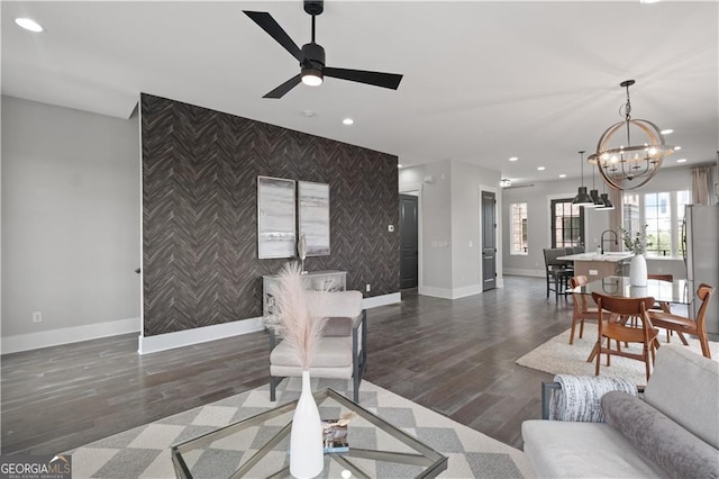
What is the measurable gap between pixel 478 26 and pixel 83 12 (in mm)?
2936

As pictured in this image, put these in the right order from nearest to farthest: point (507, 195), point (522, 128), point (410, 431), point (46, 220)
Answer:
point (410, 431) → point (46, 220) → point (522, 128) → point (507, 195)

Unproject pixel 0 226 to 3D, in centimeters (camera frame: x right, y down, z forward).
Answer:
(-403, -15, 380)

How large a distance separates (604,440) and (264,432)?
166 centimetres

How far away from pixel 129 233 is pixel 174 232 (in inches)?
48.5

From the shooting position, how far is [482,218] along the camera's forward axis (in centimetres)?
802

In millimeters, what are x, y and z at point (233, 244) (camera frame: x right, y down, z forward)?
(-1698, 68, 4543)

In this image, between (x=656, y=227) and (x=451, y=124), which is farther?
(x=656, y=227)

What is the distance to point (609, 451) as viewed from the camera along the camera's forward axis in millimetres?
1335

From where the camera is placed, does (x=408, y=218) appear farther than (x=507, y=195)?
No

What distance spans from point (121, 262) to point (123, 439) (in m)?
3.21

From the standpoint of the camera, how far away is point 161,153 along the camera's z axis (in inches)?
156

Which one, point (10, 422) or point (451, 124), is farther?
point (451, 124)

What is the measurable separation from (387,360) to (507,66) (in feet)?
10.4

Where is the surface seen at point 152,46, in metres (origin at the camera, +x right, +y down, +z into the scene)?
(-1.77, -1.65, 2.89)

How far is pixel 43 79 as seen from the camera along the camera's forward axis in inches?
138

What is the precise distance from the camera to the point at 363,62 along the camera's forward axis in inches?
124

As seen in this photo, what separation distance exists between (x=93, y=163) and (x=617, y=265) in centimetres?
807

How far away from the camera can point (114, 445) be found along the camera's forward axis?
212 cm

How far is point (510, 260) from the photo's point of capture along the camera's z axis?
37.2 ft

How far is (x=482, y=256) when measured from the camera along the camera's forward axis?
801cm

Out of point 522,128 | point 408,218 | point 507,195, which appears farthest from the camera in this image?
point 507,195

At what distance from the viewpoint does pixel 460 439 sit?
2.16m
